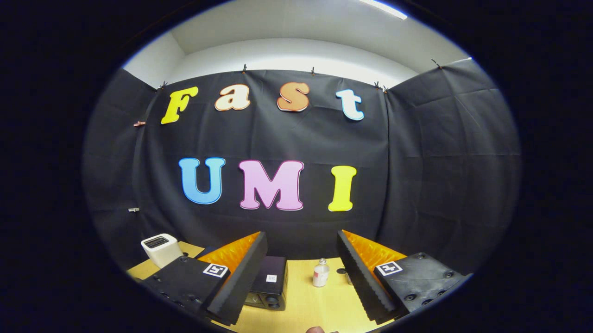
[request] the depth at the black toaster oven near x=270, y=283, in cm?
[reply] 31.2 centimeters
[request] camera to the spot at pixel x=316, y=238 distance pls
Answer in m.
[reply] 0.856 meters
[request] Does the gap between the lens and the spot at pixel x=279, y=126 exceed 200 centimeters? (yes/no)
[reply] no
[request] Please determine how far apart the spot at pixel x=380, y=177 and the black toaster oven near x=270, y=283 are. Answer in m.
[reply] 0.972 meters
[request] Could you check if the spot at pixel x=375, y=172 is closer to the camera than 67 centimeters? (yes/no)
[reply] no
